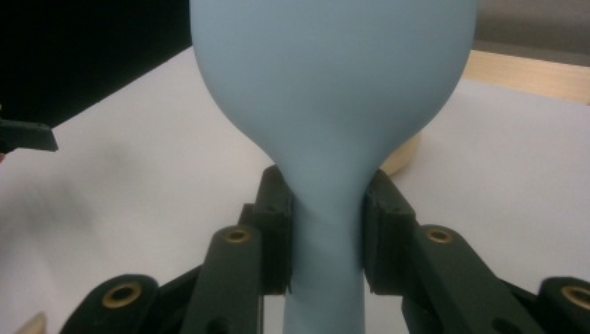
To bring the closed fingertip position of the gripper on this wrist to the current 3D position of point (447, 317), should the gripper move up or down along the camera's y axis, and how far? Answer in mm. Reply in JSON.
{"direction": "down", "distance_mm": 19}

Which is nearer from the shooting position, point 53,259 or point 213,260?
point 213,260

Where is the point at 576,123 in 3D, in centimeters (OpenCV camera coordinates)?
(23.5, -3.6, 25.0)

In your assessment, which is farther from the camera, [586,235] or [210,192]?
[210,192]

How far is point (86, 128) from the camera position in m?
0.406

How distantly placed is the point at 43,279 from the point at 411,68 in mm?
320

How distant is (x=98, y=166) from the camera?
34.3 cm

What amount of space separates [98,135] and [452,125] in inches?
16.29

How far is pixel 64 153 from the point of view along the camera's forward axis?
14.75 inches

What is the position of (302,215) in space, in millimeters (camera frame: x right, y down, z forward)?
(2, 13, 82)

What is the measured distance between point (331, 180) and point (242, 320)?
42 mm

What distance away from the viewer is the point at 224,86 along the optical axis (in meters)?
0.073

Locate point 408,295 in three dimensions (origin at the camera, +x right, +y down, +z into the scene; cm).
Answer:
(2.7, 3.1, 7.2)

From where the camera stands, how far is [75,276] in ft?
0.808

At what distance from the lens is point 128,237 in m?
0.264

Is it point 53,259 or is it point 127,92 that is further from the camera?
point 127,92

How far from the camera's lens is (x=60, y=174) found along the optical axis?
1.136 feet

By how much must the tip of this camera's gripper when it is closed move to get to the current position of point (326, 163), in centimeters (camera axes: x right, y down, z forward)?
(-0.1, -0.7, -3.5)

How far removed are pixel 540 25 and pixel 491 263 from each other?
6.708 feet

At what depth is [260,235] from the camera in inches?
2.72

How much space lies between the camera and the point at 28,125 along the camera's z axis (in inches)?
10.45

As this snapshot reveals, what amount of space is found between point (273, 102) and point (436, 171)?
0.212 metres

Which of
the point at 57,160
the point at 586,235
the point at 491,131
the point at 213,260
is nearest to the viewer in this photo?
the point at 213,260

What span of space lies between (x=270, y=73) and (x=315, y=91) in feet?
0.036

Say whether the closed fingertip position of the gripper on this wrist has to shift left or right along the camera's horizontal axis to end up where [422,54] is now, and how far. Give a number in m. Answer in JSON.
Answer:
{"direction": "right", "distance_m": 0.019}

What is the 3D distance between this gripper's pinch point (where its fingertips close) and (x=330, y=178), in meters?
0.034

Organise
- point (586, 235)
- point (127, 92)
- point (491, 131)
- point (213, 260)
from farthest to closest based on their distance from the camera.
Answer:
point (127, 92) → point (491, 131) → point (586, 235) → point (213, 260)
